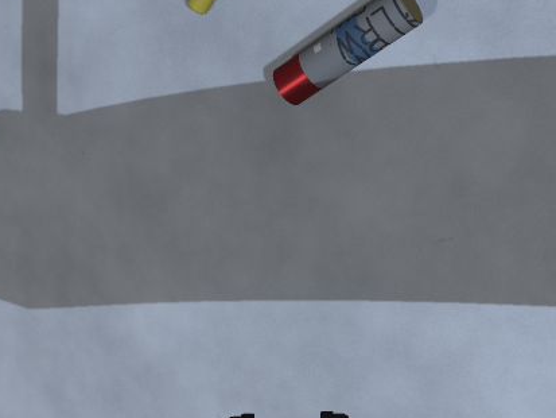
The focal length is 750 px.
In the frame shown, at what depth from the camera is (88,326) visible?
42.8 centimetres

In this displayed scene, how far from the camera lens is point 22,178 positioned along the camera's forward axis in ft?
1.42

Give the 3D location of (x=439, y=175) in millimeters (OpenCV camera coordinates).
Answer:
(66, -14, 307)

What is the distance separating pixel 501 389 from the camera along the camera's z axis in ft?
1.02

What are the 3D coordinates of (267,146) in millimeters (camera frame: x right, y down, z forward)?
(-5, -29, 346)

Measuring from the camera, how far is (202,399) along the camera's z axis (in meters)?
0.39

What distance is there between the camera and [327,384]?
13.91 inches

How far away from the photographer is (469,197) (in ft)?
0.99

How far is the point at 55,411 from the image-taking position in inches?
17.94

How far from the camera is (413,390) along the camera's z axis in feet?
1.09

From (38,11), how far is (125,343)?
0.609 feet
